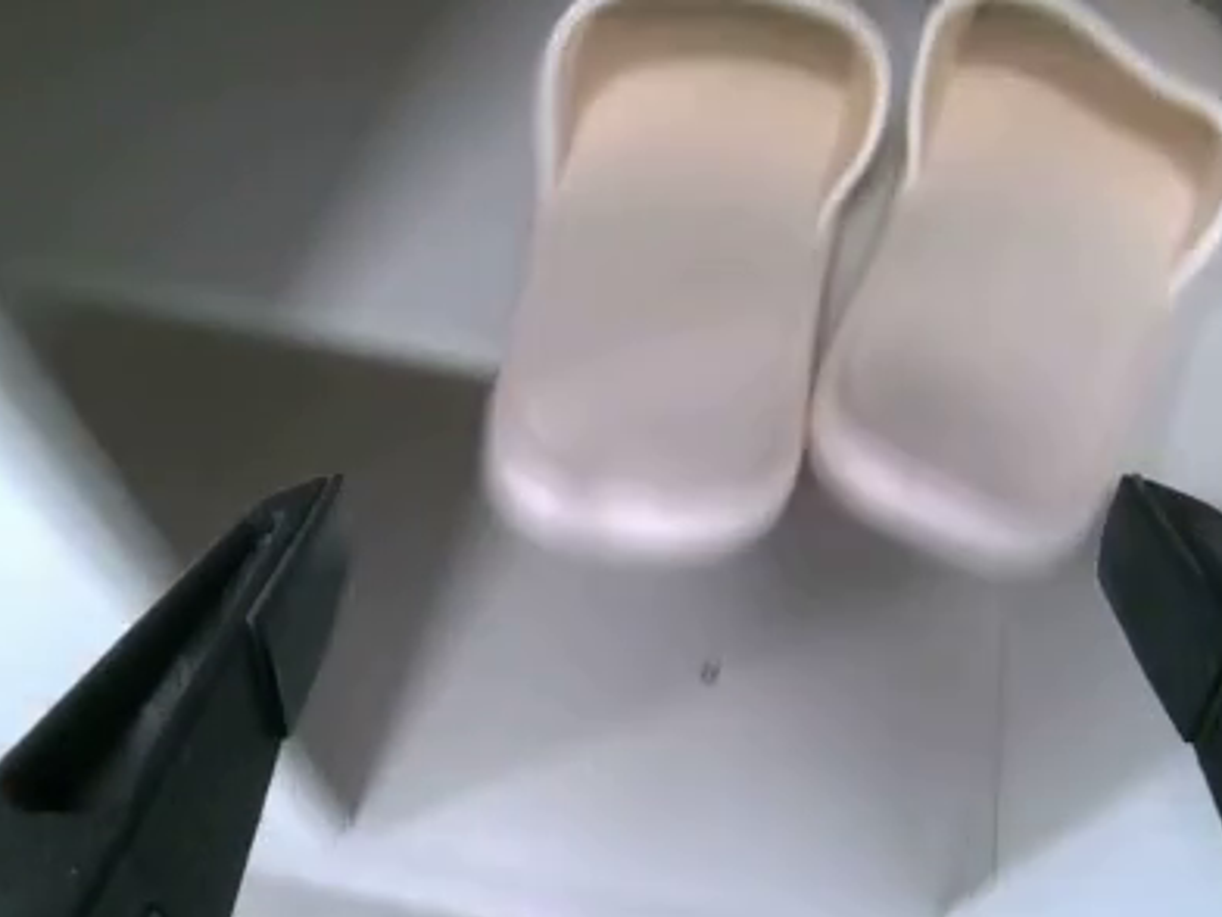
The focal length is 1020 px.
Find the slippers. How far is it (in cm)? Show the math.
Position in the image: (883, 272)
Opposite edges: (886, 225), (1170, 353)
Size in the image = sqrt((1170 - 886)**2 + (353 - 225)**2) = 312 px
True size ~ 8.0 cm
Distance = focal length * true size / size in the image = 1020 * 8.0 / 312 = 26.2 cm
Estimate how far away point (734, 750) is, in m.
0.444
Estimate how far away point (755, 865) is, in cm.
43.0
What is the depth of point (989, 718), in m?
0.458
